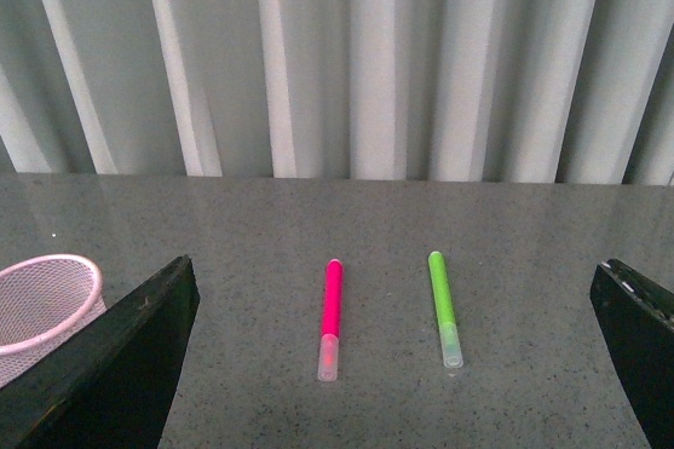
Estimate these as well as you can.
How far left or right of the fingertips is the green marker?
A) 7.9cm left
B) 7.9cm right
B
Point the gripper at the green marker: going by the camera picture, up or down?
A) down
B) up
A
